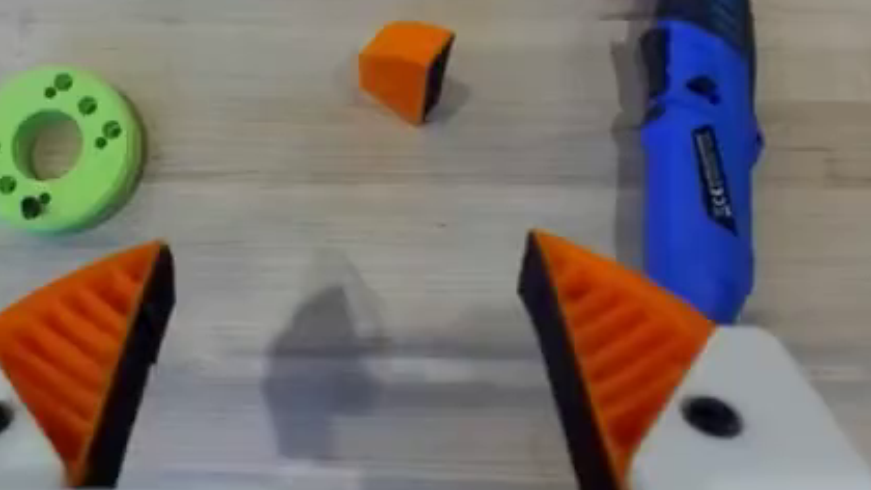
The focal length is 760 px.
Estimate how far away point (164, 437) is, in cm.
38.5
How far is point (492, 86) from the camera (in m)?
0.411
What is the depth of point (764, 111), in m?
0.402
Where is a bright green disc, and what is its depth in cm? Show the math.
Position in the image: (50, 94)
Opposite edges: (54, 67), (54, 231)
Apparent size = 231 - 67 = 164 px
True size ~ 8.8 cm
Depth = focal length * true size / apparent size = 760 * 8.8 / 164 = 40.8 cm
